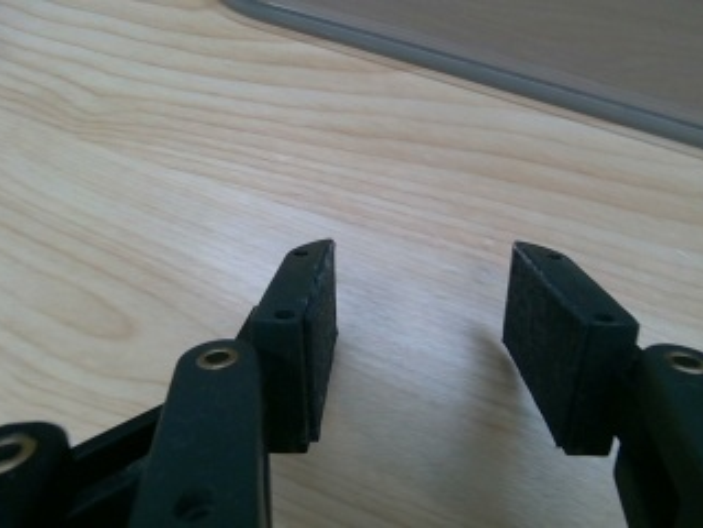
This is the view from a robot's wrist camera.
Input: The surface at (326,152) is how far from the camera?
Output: Roughly 14.4 cm.
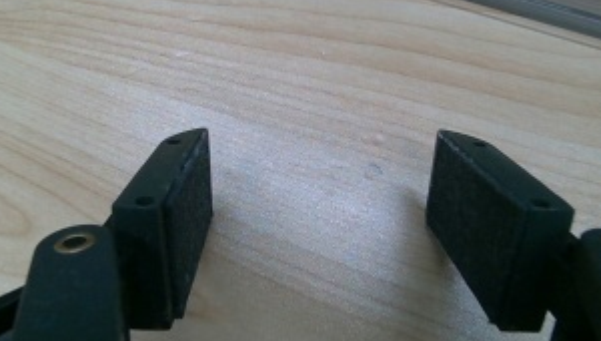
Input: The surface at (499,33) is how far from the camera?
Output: Roughly 13.7 cm.
